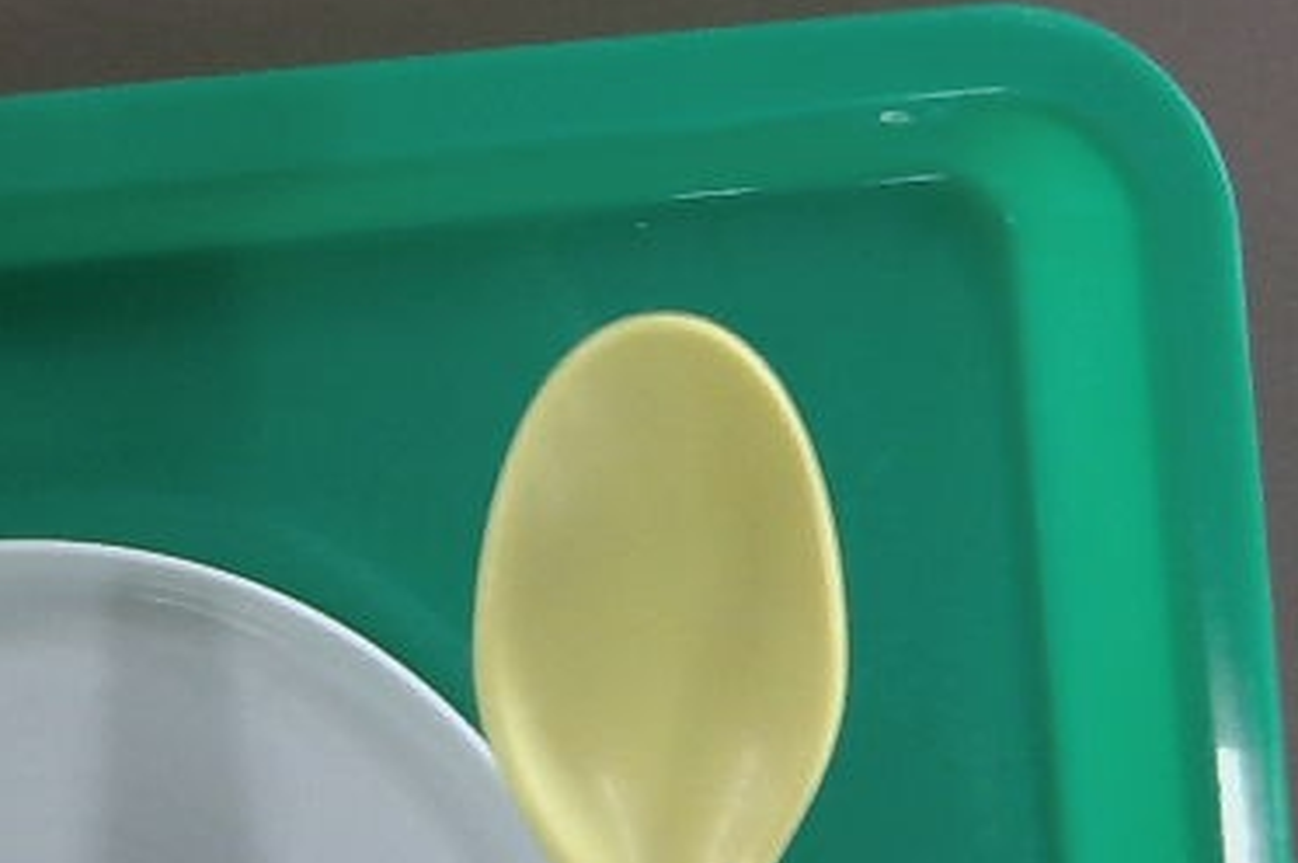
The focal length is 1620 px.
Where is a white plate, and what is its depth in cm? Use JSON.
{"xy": [186, 812], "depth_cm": 25.4}
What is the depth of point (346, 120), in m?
0.23
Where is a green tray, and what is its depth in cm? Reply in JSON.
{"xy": [241, 325], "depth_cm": 26.1}
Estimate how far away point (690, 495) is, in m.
0.15
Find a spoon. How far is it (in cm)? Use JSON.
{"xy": [659, 575], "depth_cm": 15.1}
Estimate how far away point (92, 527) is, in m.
0.26
